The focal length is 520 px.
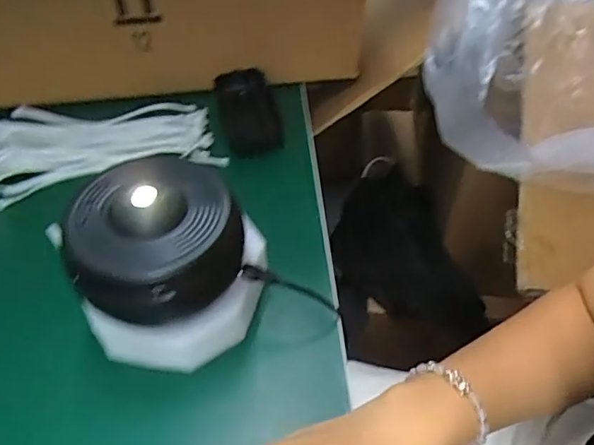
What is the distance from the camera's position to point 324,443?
263 millimetres

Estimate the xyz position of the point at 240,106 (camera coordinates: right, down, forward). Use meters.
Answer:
(-0.056, -0.115, 0.506)

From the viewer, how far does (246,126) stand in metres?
0.496

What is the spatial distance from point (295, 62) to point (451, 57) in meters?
0.263

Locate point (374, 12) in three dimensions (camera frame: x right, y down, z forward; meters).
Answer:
(0.096, -0.260, 0.640)

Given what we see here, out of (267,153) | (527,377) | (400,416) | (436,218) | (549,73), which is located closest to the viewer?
(400,416)

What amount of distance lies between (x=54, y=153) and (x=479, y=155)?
36.9 cm

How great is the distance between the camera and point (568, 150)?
400 millimetres

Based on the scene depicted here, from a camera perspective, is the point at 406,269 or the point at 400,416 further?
the point at 406,269

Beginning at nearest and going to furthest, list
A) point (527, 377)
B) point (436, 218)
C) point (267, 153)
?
point (527, 377)
point (267, 153)
point (436, 218)

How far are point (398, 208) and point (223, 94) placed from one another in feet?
1.170

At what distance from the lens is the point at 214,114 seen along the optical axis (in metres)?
0.497

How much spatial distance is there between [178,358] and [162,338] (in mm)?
20

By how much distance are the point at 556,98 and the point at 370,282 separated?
1.206 feet

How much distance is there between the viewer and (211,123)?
0.490m

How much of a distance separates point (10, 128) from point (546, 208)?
0.491m

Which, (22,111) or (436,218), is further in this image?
(436,218)

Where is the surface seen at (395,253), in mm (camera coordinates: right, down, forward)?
(139, 44, 731)

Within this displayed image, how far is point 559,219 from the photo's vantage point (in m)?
0.432

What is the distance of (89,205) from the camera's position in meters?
0.302

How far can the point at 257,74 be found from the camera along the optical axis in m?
0.527

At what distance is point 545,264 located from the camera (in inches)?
17.12

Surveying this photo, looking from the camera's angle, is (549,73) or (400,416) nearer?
(400,416)
